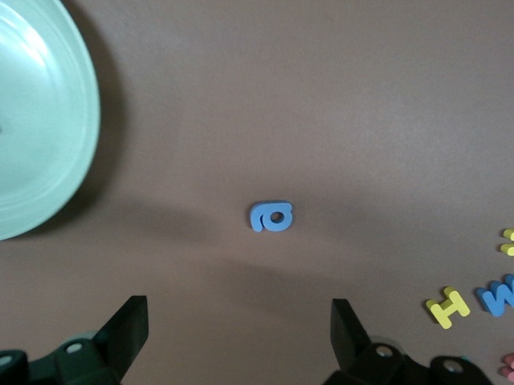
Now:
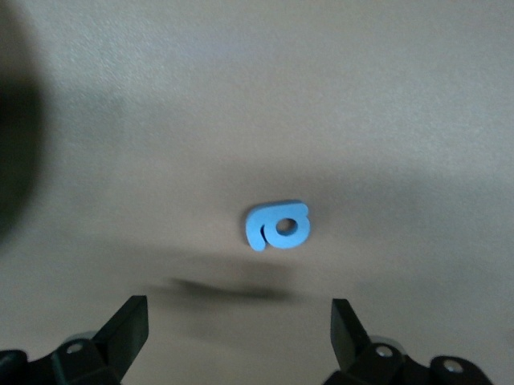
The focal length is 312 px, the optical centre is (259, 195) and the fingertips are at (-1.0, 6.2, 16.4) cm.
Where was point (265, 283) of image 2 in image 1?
[260, 258]
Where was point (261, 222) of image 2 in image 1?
[261, 213]
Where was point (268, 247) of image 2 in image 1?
[264, 230]
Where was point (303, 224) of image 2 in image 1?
[288, 217]
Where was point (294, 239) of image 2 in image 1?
[281, 226]
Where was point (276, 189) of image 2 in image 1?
[271, 192]
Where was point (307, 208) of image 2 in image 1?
[291, 206]
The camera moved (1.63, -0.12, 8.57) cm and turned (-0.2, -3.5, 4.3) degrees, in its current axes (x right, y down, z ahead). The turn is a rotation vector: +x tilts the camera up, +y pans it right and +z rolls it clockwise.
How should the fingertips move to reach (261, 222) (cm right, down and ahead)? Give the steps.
Match in image 1: (261, 213)
Lens distortion: small
With the camera's turn undone = (261, 213) rotated by (0.2, 3.5, -4.3) degrees = (281, 211)
Parallax in x = 281 - 261 = 20 px
Pixels from centre = 281 - 259 = 22 px
Depth = (focal length * move right - pixels from centre * move ahead) / parallax = (312 * 1.63 - 22 * 8.57) / 20 = (508.56 - 188.54) / 20 = 320.02 / 20 = 16.0 cm
Right of the camera = (x - centre x) * depth / focal length = (261 - 259) * 16.0 / 312 = 0.1 cm
Down from the camera = (y - centre y) * depth / focal length = (222 - 195) * 16.0 / 312 = 1.4 cm
Offset = (right, down, depth) - fingertips = (0.1, 1.4, 16.0) - (-1.0, 6.2, 16.4) = (1.1, -4.8, -0.4) cm
Would the fingertips close on that exact spot? no
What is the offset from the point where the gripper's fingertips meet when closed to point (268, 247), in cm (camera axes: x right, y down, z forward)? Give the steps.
Match in image 1: (264, 230)
Lens distortion: small, but there's too little parallax to triangulate reliably
Depth ~ 17.1 cm
Right of the camera = (x - centre x) * depth / focal length = (268 - 259) * 17.1 / 312 = 0.5 cm
Down from the camera = (y - centre y) * depth / focal length = (247 - 195) * 17.1 / 312 = 2.9 cm
Offset = (right, down, depth) - fingertips = (0.5, 2.9, 17.1) - (-1.0, 6.2, 16.4) = (1.5, -3.3, 0.7) cm
Would the fingertips close on that exact spot? no
